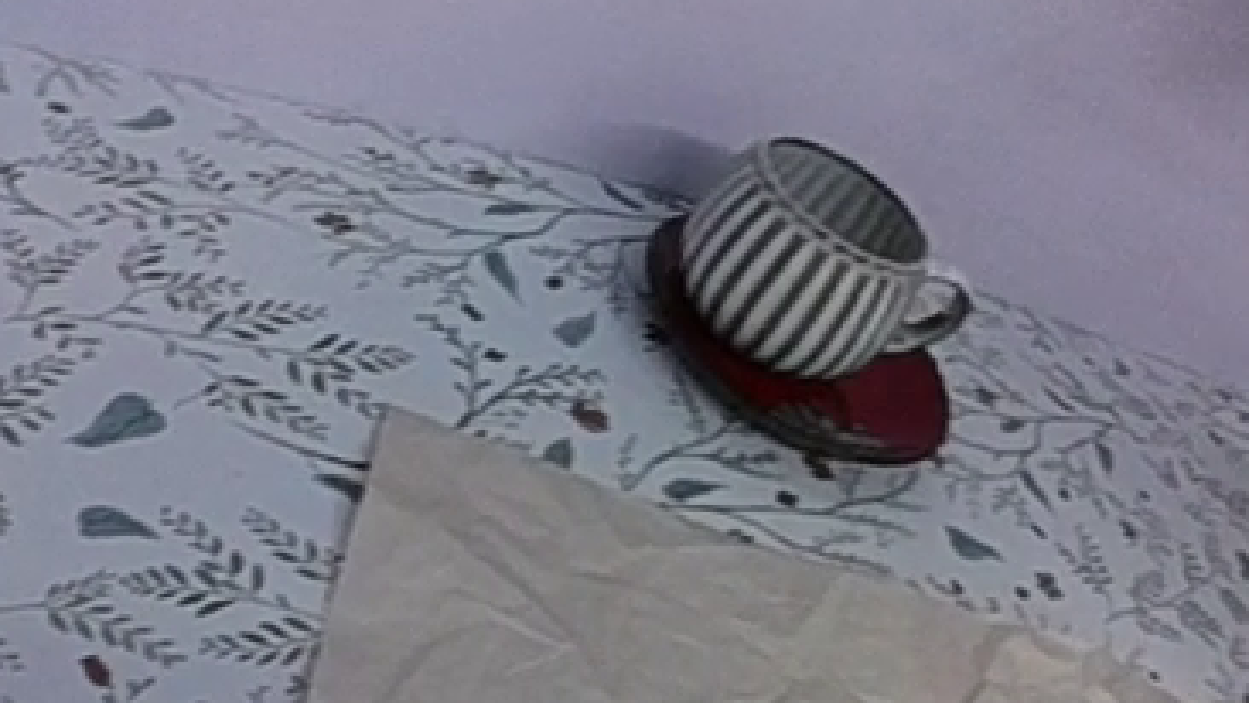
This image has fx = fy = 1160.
Q1. What's the actual width across the cream mug at (x=807, y=271)? (in mm) Leave out the unit.
A1. 102

Q2. hey which is further back, the cream mug at (x=807, y=271) or the red saucer
A2. red saucer

Q3. What's the length of the vector from the cream mug at (x=807, y=271) to the red saucer at (x=882, y=414)? (in mm) Leave out the unit.
A3. 92

